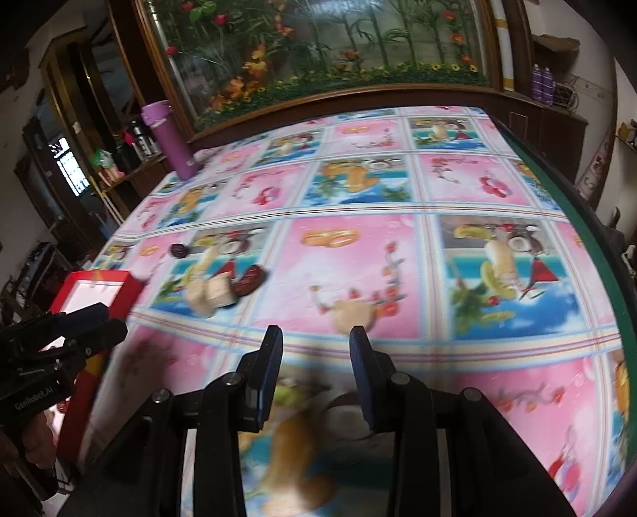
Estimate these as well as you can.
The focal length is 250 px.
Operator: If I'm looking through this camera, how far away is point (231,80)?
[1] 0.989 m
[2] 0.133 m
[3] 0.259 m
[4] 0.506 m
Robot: 1
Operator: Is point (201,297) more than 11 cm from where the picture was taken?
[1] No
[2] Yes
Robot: 2
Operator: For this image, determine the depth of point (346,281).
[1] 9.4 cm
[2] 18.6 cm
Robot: 2
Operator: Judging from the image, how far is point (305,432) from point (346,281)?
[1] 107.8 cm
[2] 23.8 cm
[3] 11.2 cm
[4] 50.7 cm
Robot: 3
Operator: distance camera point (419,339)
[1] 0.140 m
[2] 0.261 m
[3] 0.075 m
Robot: 1
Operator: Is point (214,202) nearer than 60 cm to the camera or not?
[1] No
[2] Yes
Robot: 2
